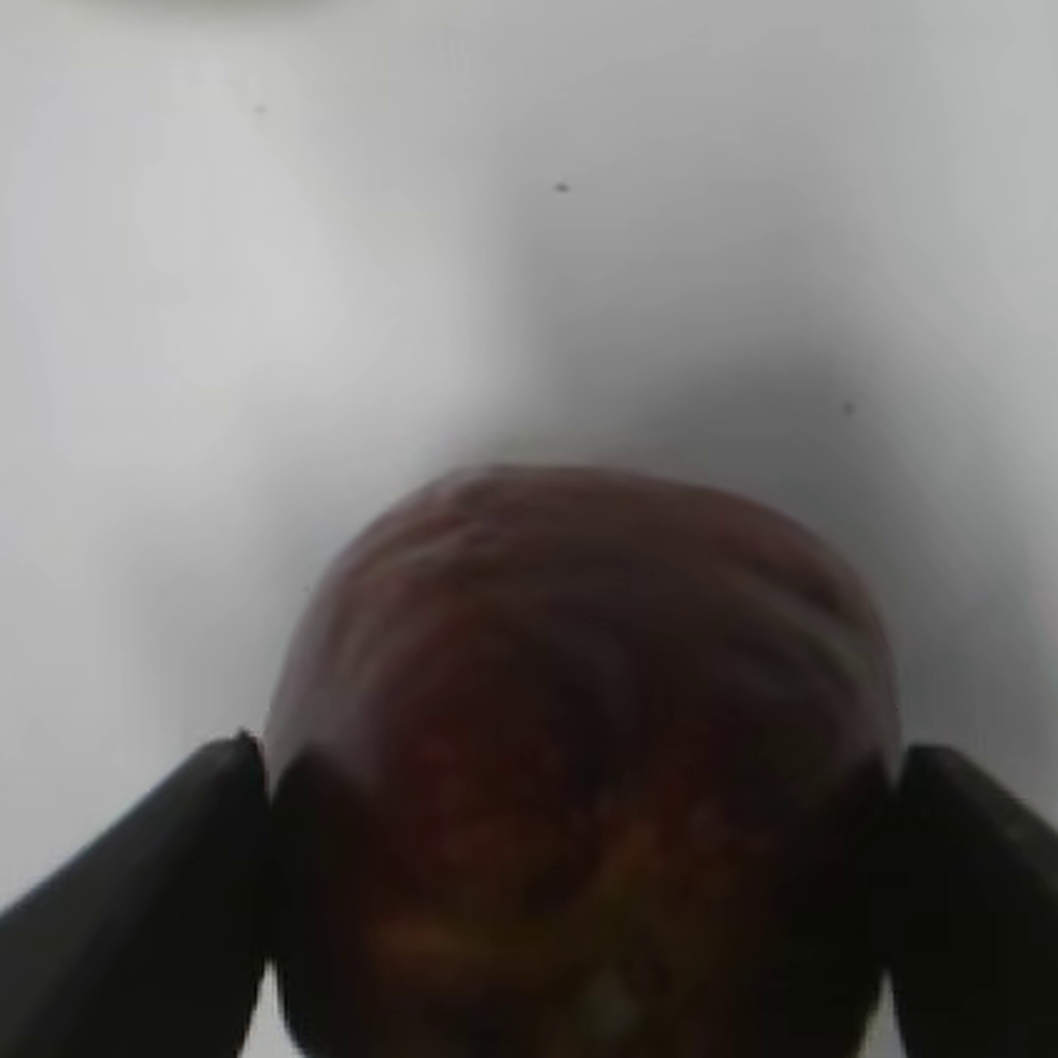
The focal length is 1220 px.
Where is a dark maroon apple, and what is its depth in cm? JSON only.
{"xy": [562, 899], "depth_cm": 9.5}
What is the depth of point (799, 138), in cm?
16.7
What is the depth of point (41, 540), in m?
0.180
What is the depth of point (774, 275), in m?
0.172
